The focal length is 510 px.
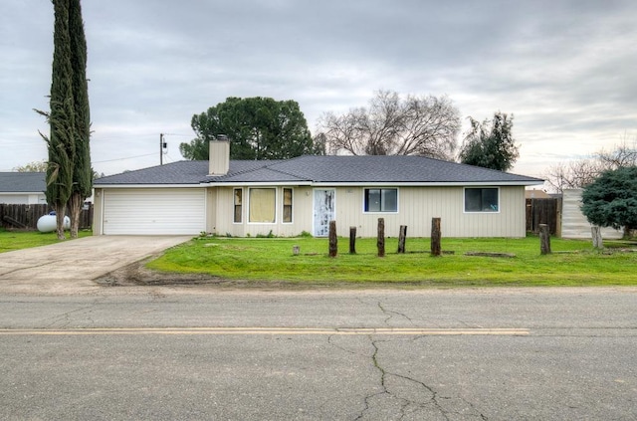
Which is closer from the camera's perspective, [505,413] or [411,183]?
[505,413]

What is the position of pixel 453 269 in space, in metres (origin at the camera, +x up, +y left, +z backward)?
(-1.39, -3.20, -12.20)

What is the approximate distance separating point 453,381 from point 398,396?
634mm

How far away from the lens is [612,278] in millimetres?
11016

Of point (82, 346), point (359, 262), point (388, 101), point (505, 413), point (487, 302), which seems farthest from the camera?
point (388, 101)

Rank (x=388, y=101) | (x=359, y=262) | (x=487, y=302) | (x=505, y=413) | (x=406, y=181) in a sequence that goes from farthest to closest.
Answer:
1. (x=388, y=101)
2. (x=406, y=181)
3. (x=359, y=262)
4. (x=487, y=302)
5. (x=505, y=413)

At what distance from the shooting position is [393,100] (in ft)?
158

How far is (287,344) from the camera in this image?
19.0ft

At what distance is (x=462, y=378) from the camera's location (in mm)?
4613

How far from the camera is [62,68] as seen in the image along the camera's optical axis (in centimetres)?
2198

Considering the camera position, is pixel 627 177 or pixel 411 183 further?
pixel 411 183

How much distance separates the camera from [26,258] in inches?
607

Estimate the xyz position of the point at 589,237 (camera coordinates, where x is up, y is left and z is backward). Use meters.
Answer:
(-1.14, -11.53, -21.88)

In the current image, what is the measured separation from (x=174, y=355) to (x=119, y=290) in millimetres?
5447

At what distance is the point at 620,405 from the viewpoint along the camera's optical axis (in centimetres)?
401

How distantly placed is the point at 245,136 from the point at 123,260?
2790 cm

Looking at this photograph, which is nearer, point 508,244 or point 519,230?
point 508,244

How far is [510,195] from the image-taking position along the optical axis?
75.1 ft

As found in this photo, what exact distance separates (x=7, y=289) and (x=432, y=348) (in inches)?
354

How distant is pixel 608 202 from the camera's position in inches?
648

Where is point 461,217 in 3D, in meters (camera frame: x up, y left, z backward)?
(-0.31, -6.37, -22.95)

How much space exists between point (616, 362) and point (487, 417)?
2.11 m

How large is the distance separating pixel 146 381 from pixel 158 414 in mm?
771
